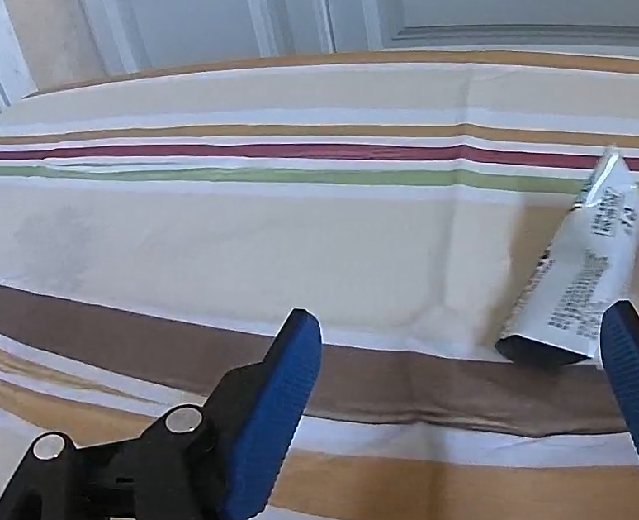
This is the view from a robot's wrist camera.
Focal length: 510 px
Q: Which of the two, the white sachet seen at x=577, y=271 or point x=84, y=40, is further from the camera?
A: Point x=84, y=40.
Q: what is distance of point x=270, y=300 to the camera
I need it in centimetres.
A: 21.0 centimetres.
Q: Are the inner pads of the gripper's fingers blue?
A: Yes, the inner pads of the gripper's fingers are blue.
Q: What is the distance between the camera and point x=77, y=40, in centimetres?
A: 69.3 centimetres.
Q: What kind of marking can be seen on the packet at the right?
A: The packet has dark printed text on it.
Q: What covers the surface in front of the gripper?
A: A striped cloth
